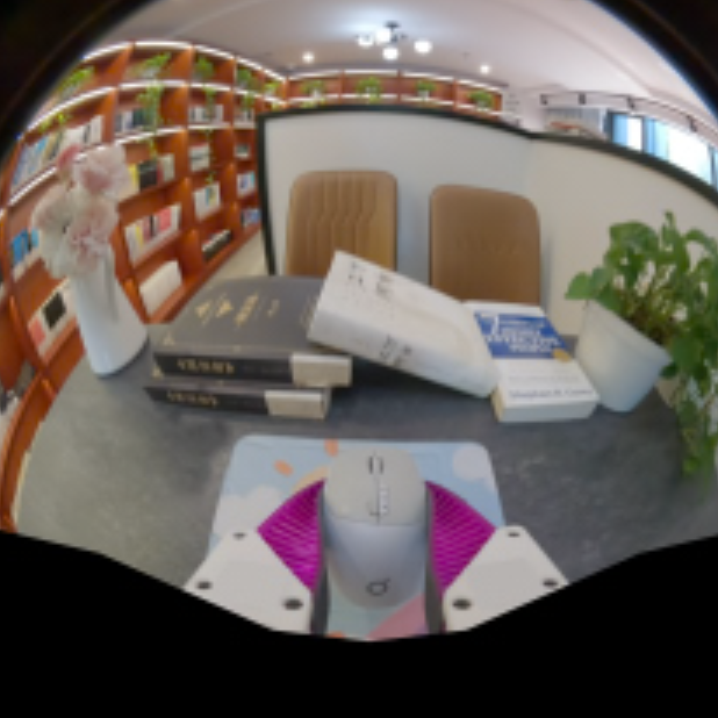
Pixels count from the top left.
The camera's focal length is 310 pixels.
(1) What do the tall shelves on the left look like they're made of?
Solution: Reddish-brown wood.
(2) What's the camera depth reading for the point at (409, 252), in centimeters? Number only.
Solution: 125.7
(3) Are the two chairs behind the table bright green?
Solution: No, they're brown.
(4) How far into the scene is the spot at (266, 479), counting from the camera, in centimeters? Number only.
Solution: 25.7
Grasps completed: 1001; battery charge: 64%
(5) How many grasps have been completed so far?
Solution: So far, 1001 grasps have been completed.
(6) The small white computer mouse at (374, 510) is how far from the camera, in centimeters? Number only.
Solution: 11.6
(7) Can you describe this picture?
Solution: A gripper holds a pale computer mouse over a patterned pad on a grey table with thick books, a vase of pink flowers and a leafy potted plant, with chairs and bookshelves behind.
